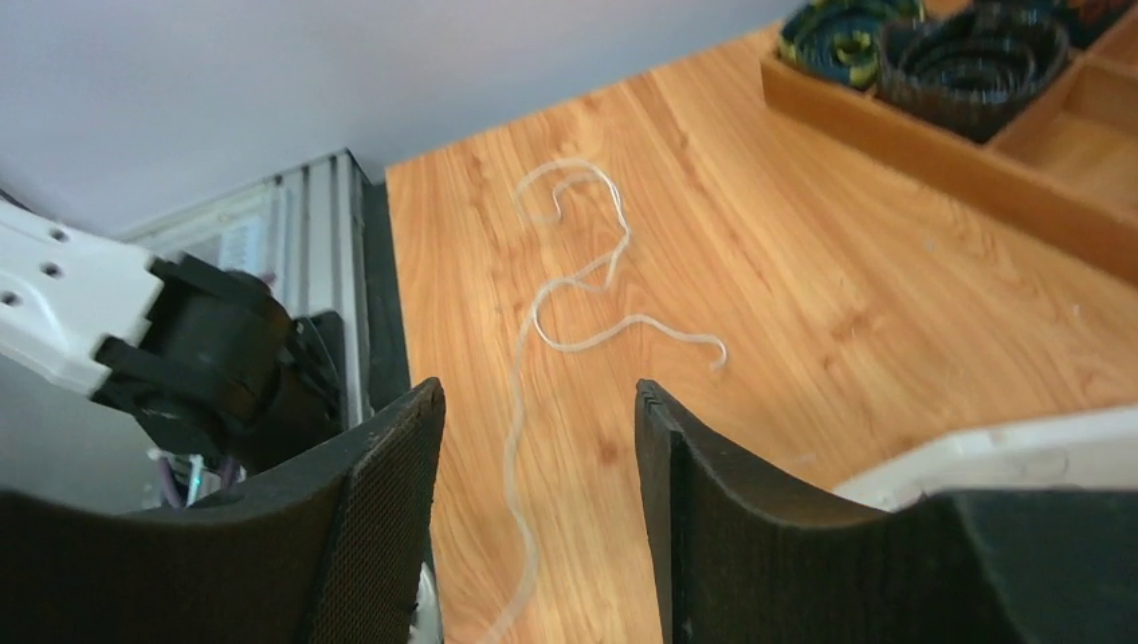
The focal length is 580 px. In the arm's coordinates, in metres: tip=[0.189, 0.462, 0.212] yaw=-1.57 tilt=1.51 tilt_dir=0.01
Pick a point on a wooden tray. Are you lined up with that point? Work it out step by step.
Wooden tray: pixel (1076, 144)
Spot straight below the gripper: (628, 573)
Offset right in the picture ≈ 0.307 m
Offset up in the picture ≈ 0.238 m
Picture right, in the arm's axes = (cos(yaw), sin(yaw)) = (cos(-1.57), sin(-1.57)) = (0.001, -1.000)
Picture up, in the arm's axes = (-sin(yaw), cos(yaw)) = (1.000, 0.001)
Move = offset right × picture right + offset up × picture up = 0.307 × (0.001, -1.000) + 0.238 × (1.000, 0.001) = (0.238, -0.307) m
New position = tip + move = (0.189, 0.462) + (0.238, -0.307) = (0.427, 0.155) m
Distance to move = √(0.238² + (-0.307)²) = 0.388 m
Lined up (within 0.02 m)? 0.388 ≥ 0.02, so no
